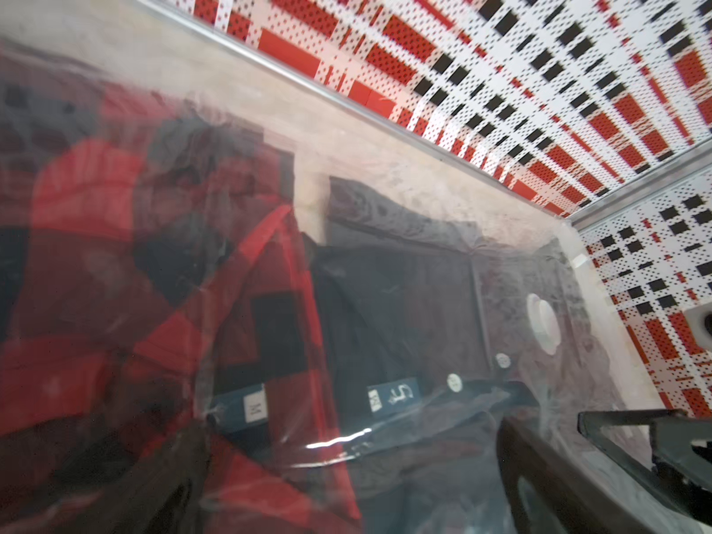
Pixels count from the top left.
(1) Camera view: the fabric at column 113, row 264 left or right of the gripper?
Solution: left
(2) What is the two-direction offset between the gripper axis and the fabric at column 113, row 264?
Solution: left 9.9 centimeters, up 3.1 centimeters
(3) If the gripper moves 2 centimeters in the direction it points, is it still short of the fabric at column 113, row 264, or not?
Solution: yep
